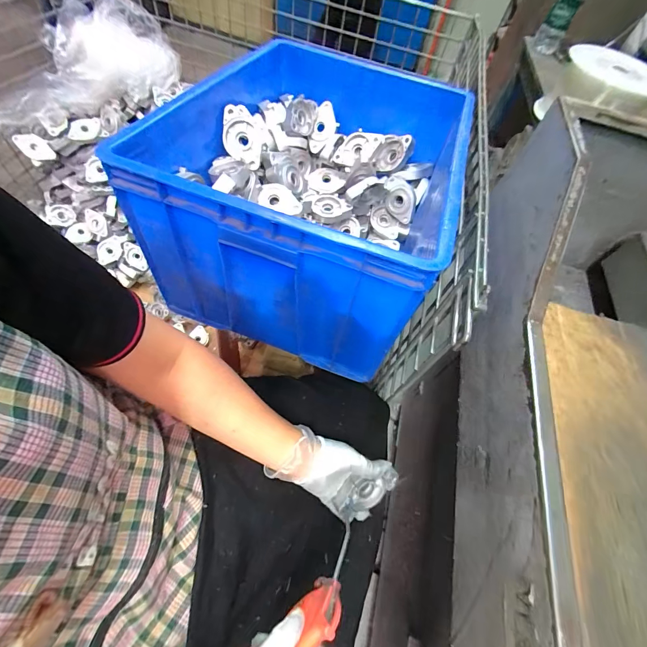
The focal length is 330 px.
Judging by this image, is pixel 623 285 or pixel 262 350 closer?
pixel 623 285

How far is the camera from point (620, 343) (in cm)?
39.5

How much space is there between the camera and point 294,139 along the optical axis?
0.676 m

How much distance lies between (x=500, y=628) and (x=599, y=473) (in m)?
0.157

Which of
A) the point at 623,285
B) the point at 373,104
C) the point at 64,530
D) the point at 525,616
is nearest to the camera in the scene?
the point at 64,530

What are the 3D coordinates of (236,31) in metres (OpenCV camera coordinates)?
(-0.265, -0.893, 0.996)

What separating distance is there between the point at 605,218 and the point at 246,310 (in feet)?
2.117

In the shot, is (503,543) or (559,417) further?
(559,417)

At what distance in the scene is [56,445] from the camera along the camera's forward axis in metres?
0.202

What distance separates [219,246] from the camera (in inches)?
15.65

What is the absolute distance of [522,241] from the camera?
426 millimetres

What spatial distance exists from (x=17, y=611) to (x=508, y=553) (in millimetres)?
348

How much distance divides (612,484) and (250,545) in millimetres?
396

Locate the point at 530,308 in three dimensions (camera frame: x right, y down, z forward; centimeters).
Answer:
(22.9, -1.7, 36.0)

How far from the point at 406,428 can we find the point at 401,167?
2.232 ft

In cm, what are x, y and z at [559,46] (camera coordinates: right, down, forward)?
(113.3, -133.5, 156.7)

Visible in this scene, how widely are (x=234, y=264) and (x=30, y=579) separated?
12.96 inches

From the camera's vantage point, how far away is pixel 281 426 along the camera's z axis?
0.423 m

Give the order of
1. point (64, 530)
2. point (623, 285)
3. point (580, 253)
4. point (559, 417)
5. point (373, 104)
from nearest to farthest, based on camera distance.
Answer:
1. point (64, 530)
2. point (559, 417)
3. point (623, 285)
4. point (580, 253)
5. point (373, 104)

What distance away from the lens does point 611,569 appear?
0.832ft

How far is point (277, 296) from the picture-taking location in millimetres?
465

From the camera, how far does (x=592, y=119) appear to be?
0.447 meters

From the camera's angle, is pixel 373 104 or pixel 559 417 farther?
pixel 373 104
